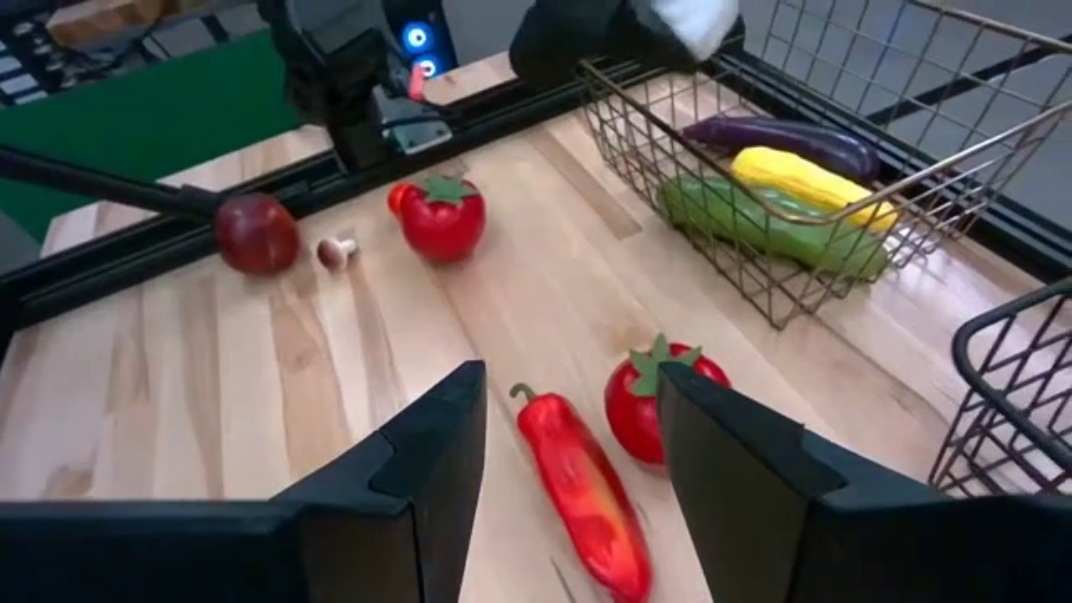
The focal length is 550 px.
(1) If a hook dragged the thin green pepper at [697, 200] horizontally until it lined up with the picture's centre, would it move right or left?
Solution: Left
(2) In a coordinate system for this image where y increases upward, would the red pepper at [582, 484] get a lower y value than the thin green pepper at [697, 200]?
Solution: Yes
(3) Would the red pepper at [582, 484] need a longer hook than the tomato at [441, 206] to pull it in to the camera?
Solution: No
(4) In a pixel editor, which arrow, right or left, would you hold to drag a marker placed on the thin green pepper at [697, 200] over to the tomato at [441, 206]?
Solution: Left
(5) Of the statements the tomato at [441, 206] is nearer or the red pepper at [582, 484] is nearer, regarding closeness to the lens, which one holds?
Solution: The red pepper is nearer
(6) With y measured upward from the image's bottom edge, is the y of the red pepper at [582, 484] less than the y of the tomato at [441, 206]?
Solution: Yes
